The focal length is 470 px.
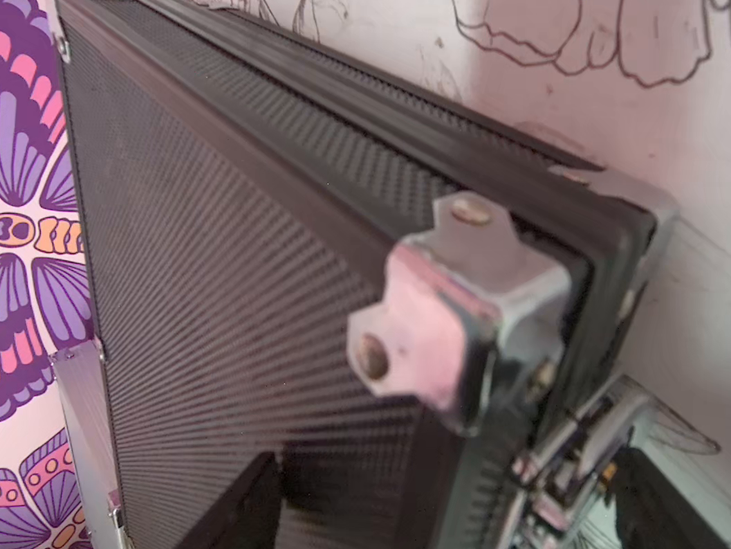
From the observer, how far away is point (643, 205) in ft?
0.251

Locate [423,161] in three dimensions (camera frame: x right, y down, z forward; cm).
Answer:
(1.1, -1.9, 8.1)

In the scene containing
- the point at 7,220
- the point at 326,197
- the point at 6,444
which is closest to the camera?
the point at 326,197

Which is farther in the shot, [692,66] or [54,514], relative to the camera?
[54,514]

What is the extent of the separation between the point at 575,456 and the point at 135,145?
0.125 m

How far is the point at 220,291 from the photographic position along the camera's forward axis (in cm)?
11.0

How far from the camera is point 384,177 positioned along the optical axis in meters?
0.076

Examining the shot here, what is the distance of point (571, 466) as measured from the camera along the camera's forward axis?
0.079 metres

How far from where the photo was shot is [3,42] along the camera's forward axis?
410 millimetres

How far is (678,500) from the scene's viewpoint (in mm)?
75

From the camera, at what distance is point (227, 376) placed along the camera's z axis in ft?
0.392

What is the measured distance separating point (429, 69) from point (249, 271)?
7.2cm

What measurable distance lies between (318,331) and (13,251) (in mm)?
498

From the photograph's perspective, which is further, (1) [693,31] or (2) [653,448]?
(2) [653,448]

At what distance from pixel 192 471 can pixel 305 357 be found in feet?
0.320

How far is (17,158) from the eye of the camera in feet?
1.474

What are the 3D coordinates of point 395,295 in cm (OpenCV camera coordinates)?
(0.4, 0.2, 6.1)

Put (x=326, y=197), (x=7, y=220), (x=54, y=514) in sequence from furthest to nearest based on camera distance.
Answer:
(x=54, y=514)
(x=7, y=220)
(x=326, y=197)

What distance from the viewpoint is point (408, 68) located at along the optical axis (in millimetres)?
131

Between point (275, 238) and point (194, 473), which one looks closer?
point (275, 238)

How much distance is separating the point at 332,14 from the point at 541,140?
90 mm

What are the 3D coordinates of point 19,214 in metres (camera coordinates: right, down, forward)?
(-0.298, -0.054, 0.468)

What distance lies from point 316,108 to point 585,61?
0.193 ft
